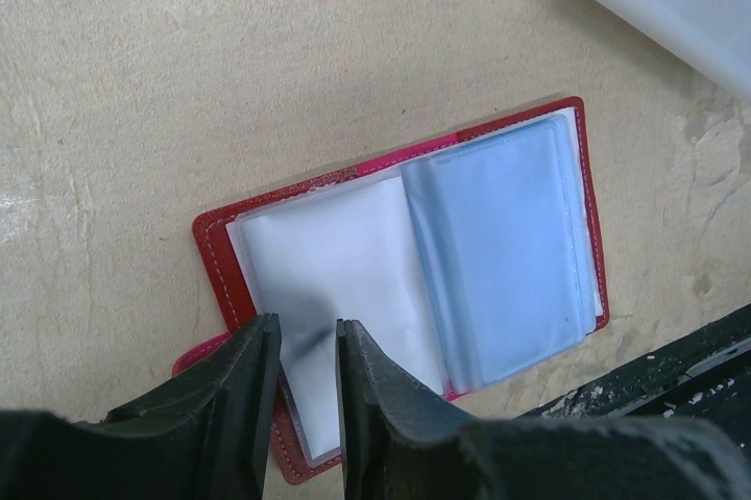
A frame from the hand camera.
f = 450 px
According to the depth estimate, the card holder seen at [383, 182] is 15.5 cm from the camera.
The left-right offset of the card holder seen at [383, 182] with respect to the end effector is 2.6 cm to the right.
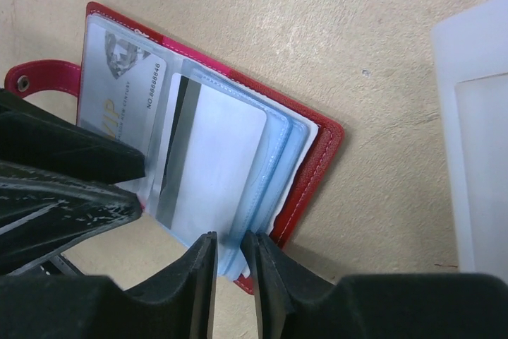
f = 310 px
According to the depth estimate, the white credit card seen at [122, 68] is 16.6 cm from the camera.
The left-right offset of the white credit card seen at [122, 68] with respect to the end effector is 6.2 cm to the left.
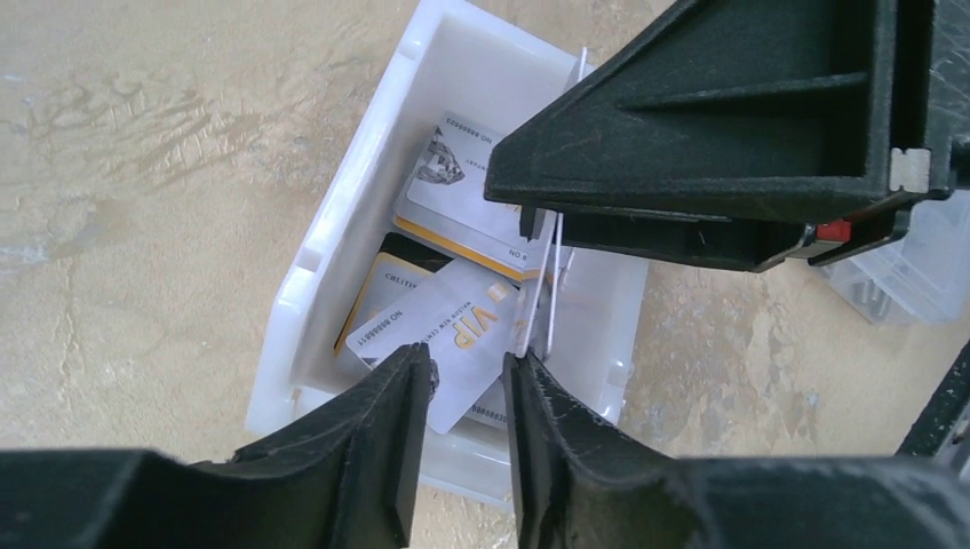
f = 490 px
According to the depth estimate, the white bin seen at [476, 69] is 21.3 cm from the camera.
